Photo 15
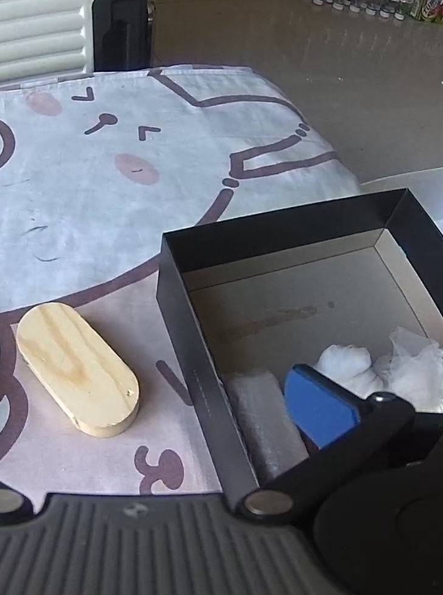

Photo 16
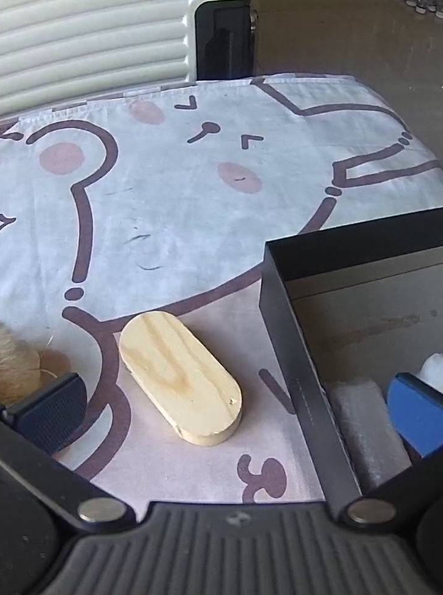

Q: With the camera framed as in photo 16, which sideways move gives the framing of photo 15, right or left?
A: Right.
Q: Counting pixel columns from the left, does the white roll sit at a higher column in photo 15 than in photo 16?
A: No.
